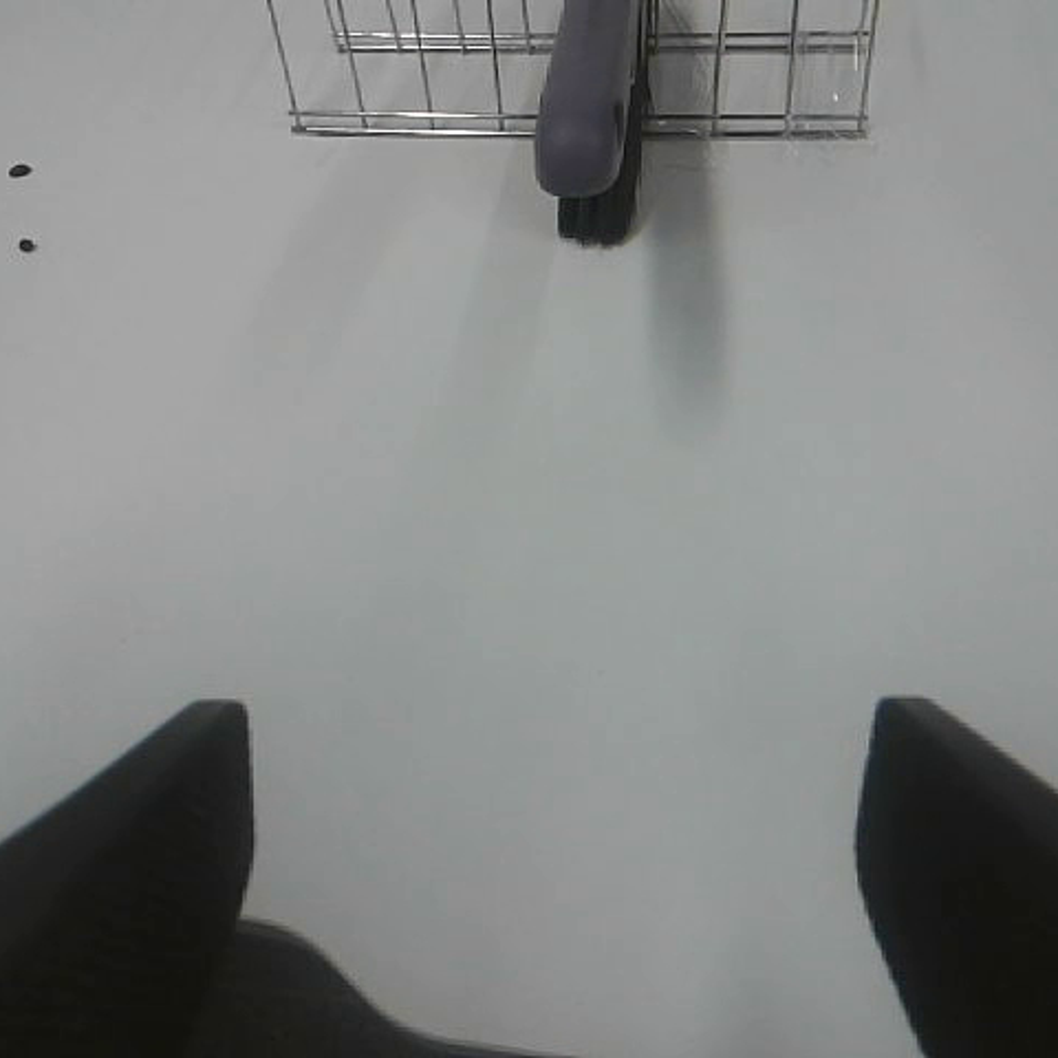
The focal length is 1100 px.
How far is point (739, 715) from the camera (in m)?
0.367
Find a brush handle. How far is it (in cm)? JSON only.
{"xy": [585, 104], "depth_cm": 35.0}
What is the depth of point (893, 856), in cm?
11.1
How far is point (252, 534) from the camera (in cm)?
42.6
